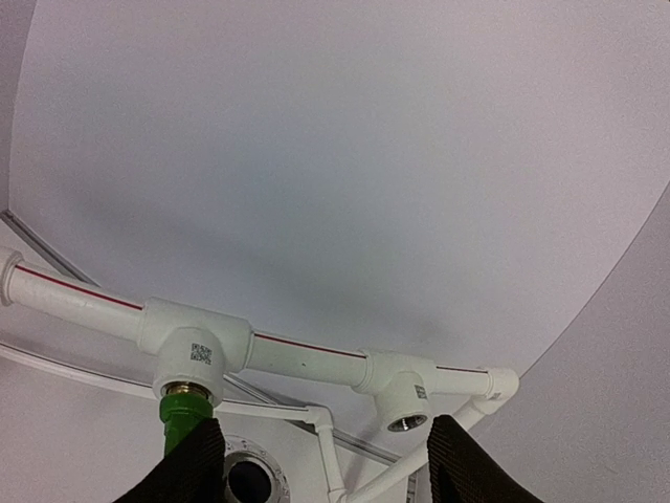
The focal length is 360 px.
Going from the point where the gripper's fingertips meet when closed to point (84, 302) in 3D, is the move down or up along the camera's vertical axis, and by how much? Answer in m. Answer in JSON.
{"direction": "up", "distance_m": 0.024}

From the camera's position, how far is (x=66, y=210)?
1.994ft

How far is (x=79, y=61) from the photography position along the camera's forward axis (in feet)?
1.58

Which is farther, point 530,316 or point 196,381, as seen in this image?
point 530,316

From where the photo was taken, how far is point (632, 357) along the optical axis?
1.029ft

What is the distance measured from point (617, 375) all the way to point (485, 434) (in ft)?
0.88

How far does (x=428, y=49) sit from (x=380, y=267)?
29.8 centimetres

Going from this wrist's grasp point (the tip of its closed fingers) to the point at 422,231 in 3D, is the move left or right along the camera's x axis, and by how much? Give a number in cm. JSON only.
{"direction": "right", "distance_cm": 12.4}

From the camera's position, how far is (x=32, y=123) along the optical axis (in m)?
0.55

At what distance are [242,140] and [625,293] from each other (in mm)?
575

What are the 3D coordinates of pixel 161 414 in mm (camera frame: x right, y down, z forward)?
(-82, 80, 153)

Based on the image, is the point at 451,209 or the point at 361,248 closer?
the point at 451,209

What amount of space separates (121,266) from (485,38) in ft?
2.31

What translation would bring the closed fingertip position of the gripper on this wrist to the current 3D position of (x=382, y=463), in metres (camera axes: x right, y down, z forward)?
(0.105, 0.360, 0.522)

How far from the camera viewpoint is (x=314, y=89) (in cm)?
43.0

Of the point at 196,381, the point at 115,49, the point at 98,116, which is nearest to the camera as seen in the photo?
the point at 196,381

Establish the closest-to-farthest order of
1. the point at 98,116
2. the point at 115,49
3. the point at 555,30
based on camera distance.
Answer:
the point at 555,30 < the point at 115,49 < the point at 98,116

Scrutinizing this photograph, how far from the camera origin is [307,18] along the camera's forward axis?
39.5 centimetres

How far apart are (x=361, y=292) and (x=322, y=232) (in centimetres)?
10.6

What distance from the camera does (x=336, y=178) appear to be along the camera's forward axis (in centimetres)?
46.9

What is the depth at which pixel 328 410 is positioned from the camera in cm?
63.3

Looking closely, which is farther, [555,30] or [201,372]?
[555,30]

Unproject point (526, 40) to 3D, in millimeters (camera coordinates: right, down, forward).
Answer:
(242, -258, 343)

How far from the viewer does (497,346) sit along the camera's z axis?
510 mm

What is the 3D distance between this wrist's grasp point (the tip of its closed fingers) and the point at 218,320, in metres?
0.12

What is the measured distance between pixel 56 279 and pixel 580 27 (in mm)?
576

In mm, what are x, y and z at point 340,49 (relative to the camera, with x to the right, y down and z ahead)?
(17, -253, 403)
